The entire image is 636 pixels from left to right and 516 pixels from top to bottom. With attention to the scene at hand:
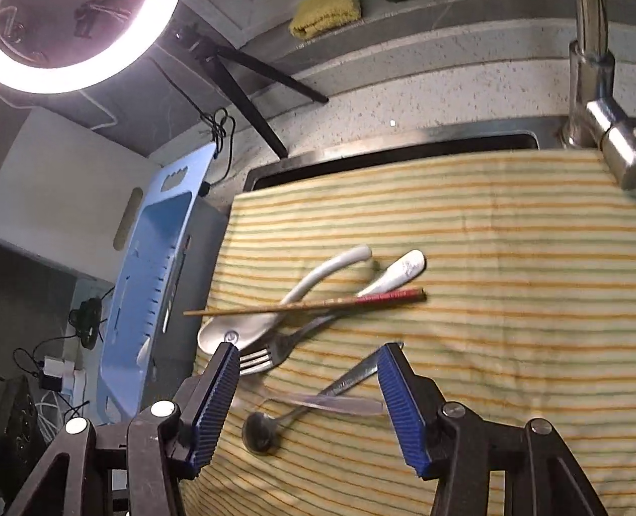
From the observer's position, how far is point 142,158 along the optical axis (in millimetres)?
580

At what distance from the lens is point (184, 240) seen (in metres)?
0.298

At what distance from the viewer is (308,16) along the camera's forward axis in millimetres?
288

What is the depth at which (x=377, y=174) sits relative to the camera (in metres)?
0.248

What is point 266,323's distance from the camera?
0.256 meters

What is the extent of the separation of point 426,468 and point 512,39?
37.4 cm

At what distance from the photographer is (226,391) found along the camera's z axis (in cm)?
9.8

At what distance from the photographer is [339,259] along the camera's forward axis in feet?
0.716

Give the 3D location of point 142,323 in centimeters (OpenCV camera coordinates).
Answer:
(-26.4, 9.8, 41.0)

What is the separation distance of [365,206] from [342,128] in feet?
0.494

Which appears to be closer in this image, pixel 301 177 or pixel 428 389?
pixel 428 389

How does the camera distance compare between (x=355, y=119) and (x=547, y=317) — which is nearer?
(x=547, y=317)

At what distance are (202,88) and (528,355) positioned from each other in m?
0.507

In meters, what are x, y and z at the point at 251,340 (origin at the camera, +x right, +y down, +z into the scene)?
(-0.056, 0.069, 0.251)

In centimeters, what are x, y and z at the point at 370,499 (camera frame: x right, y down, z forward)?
(3.7, 16.2, 16.1)

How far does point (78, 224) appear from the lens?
1.578ft

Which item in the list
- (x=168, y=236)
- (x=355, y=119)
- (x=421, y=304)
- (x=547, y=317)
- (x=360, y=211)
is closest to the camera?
(x=547, y=317)

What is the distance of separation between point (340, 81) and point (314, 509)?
448mm

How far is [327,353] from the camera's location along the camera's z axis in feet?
0.729

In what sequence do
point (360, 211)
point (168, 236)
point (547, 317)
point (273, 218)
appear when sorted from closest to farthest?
point (547, 317) < point (360, 211) < point (273, 218) < point (168, 236)

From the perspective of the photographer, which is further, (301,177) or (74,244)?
(74,244)

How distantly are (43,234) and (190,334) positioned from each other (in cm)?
42.6

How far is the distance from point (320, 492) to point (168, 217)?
0.397m
